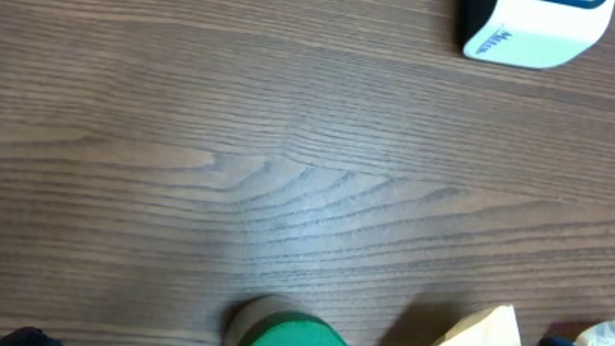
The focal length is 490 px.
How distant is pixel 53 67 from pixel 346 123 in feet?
0.675

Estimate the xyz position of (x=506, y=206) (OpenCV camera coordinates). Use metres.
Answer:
(0.157, 0.026, 0.391)

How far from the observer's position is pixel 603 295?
15.89 inches

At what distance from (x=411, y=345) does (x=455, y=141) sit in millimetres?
158

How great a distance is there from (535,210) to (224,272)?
250 millimetres

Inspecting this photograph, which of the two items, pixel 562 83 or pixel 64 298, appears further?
pixel 562 83

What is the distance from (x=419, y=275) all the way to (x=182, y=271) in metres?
0.173

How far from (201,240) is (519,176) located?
253 mm

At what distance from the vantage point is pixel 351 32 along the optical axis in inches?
14.75

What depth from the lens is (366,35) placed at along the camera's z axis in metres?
0.377

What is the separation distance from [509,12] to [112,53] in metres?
0.272

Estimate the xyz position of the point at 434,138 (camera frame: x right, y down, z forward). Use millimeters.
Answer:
(97, -27, 382)

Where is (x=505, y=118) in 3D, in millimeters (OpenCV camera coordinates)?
(158, -43, 398)

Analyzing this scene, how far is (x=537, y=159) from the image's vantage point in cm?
40.1

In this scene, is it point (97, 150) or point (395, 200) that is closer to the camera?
point (97, 150)

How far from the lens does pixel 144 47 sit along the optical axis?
0.338 meters

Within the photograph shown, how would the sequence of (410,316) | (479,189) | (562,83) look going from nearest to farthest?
(410,316) < (479,189) < (562,83)

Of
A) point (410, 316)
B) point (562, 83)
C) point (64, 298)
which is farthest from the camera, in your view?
point (562, 83)

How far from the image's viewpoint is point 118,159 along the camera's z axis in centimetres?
32.6

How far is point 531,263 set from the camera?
15.38 inches

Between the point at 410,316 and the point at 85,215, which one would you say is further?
the point at 410,316

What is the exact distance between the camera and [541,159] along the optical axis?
40.2 centimetres

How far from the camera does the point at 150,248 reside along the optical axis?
1.065ft
